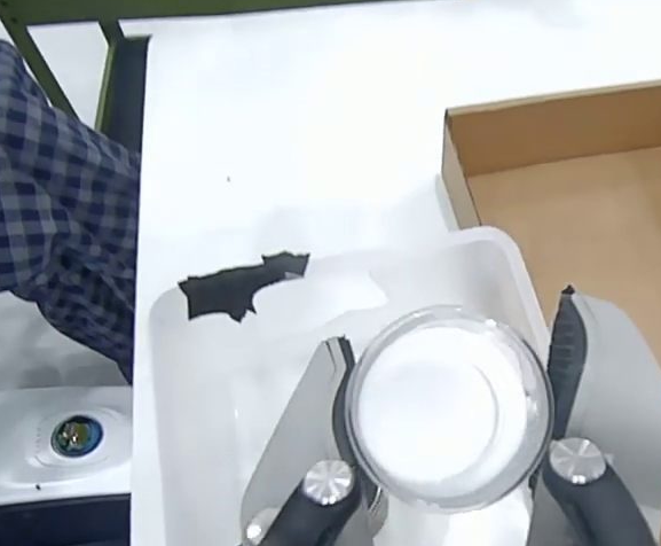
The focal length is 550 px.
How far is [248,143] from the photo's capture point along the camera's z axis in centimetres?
49.4

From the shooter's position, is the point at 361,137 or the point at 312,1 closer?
the point at 361,137

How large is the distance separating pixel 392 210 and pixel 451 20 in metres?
0.237

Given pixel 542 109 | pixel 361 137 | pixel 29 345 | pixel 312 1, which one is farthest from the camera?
pixel 29 345

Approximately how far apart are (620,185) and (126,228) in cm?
46.2

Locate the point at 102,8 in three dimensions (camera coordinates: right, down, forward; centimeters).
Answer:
(-30.6, -35.7, 86.7)

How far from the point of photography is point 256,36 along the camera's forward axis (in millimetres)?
563

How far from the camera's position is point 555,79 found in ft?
1.618

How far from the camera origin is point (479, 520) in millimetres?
310

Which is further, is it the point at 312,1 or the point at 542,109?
the point at 312,1

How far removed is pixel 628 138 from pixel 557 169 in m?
0.066

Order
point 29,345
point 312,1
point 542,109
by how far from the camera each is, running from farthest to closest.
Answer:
point 29,345
point 312,1
point 542,109

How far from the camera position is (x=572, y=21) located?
533 millimetres

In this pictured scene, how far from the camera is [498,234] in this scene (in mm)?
301

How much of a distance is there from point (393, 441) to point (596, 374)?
0.129 ft

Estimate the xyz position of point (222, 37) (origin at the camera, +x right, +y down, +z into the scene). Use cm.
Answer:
(-9.8, -21.6, 56.7)

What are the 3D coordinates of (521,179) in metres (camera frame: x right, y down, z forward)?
(0.149, -0.078, 0.434)

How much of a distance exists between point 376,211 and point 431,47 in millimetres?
197

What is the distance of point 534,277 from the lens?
0.388 meters

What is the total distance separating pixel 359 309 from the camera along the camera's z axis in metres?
0.343

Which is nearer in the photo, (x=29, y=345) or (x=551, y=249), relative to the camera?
(x=551, y=249)

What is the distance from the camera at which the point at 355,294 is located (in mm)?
330

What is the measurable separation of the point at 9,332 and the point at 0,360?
0.054m
